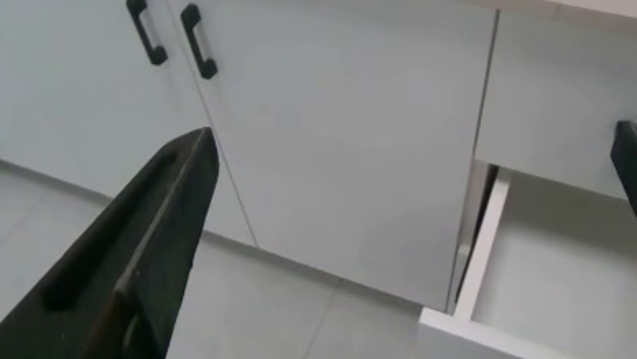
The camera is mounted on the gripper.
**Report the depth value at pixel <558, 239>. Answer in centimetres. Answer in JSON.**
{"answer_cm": 73}

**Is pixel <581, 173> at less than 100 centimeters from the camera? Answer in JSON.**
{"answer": true}

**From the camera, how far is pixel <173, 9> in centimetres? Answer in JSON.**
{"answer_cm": 64}

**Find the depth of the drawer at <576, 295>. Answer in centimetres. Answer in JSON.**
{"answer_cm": 68}

